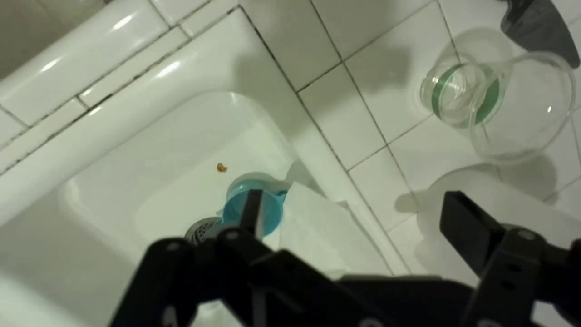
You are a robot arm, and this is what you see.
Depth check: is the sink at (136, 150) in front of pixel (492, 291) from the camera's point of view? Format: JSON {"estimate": false}
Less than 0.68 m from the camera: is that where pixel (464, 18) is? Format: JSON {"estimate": true}
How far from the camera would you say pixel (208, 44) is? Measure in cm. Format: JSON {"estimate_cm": 30.2}
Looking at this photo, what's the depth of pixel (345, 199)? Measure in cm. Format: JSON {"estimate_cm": 40.3}
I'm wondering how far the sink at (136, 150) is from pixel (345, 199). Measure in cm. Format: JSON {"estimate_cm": 31.2}
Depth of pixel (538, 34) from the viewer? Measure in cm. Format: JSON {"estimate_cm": 37.1}
